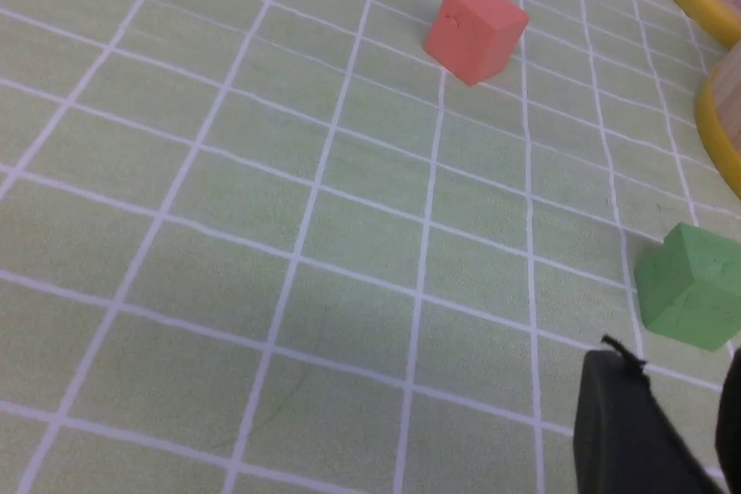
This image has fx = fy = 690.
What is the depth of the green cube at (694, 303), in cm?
29.1
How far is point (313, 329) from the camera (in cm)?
23.1
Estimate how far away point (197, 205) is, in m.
0.248
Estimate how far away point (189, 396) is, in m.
0.201
